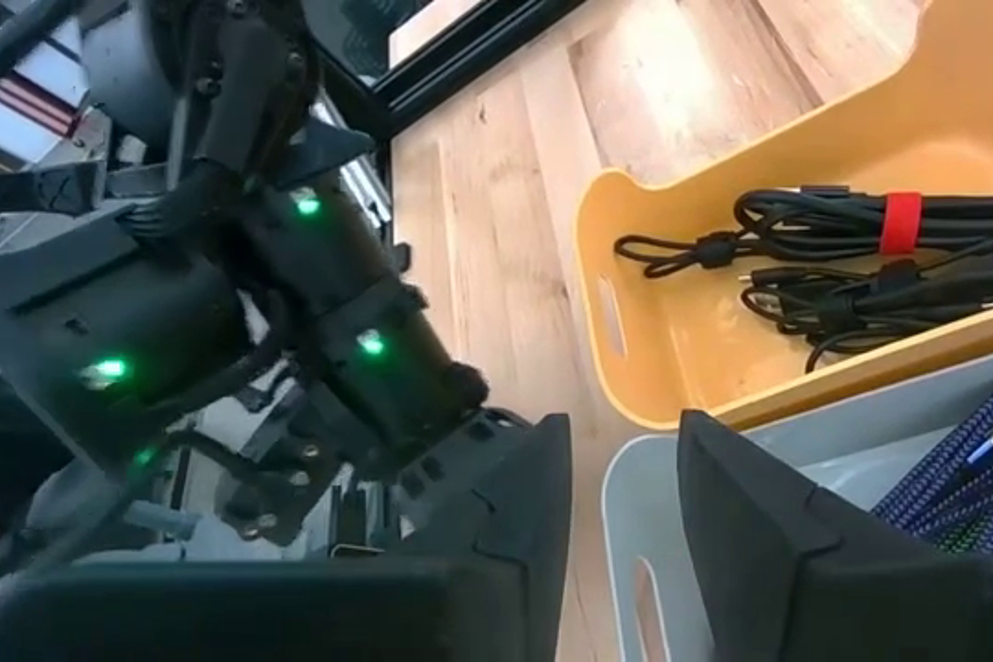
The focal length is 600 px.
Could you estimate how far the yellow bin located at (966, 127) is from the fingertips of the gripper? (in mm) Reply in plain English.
I'd put it at 267 mm.
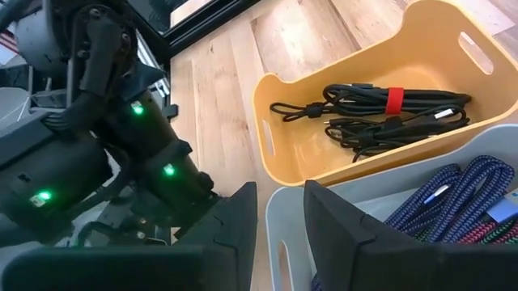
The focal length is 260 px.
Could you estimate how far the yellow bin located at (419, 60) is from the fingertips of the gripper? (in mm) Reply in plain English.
I'd put it at 268 mm.
